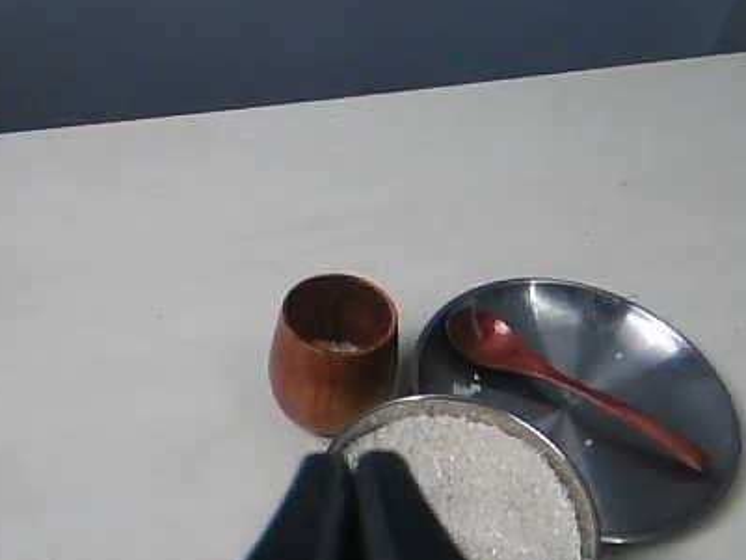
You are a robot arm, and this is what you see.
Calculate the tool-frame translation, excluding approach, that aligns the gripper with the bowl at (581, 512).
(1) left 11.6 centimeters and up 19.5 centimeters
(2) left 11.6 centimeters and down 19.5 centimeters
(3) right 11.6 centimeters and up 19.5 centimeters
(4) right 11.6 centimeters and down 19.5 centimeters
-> 4
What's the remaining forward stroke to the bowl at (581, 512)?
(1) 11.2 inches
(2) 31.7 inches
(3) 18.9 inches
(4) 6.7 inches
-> 1
